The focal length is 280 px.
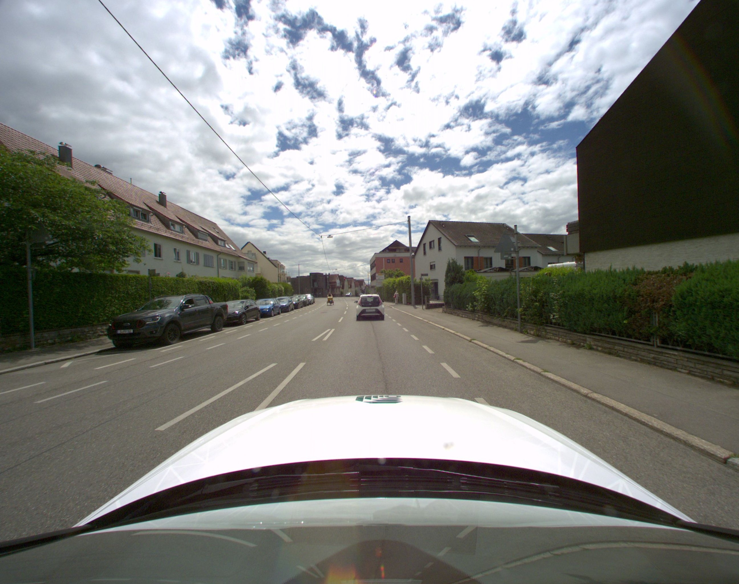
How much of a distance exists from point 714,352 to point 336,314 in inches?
727

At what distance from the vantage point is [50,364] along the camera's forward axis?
756cm

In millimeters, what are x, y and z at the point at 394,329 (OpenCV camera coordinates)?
(818, 1600, 11436)

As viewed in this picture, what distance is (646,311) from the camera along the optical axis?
201 inches

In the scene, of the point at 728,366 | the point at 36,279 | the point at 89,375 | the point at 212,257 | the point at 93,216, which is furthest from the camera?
the point at 212,257

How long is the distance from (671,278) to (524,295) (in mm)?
3761

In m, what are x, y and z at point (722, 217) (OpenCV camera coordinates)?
(9.44, -1.96, 7.51)

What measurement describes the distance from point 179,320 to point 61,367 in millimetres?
3511

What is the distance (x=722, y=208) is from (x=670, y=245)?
1.41m

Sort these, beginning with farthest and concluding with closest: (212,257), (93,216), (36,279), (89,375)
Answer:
(212,257) > (93,216) > (36,279) > (89,375)

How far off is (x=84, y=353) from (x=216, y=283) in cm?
1280

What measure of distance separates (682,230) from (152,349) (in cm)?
1700

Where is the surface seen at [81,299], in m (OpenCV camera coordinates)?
(-11.42, 0.34, 10.76)

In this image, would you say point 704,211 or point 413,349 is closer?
point 413,349

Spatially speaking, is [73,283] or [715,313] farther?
[73,283]

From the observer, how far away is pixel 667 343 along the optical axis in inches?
191

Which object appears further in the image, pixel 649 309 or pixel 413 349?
pixel 413 349

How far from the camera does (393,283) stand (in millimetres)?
37219

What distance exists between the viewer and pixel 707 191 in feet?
25.6

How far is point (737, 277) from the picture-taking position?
3926 mm

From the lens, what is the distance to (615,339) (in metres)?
5.77

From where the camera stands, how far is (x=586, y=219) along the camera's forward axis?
10819 mm

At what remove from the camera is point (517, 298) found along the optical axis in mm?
9409
